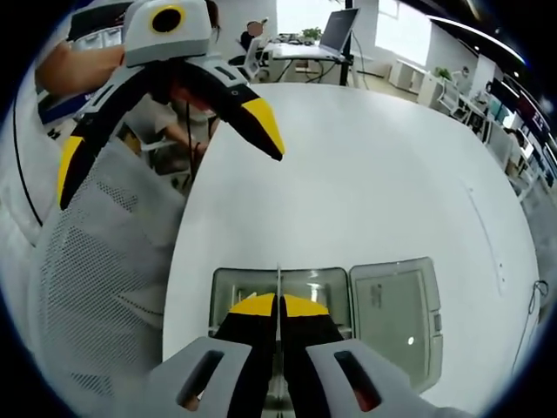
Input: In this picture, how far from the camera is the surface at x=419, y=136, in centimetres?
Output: 35.3 cm.
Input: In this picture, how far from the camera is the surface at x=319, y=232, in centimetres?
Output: 21.8 cm.
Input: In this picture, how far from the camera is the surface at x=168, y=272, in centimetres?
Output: 21.3 cm.
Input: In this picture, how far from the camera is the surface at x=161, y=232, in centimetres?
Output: 21.5 cm.
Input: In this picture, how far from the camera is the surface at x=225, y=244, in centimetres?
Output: 21.2 cm.
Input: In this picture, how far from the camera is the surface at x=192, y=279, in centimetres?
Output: 18.8 cm.
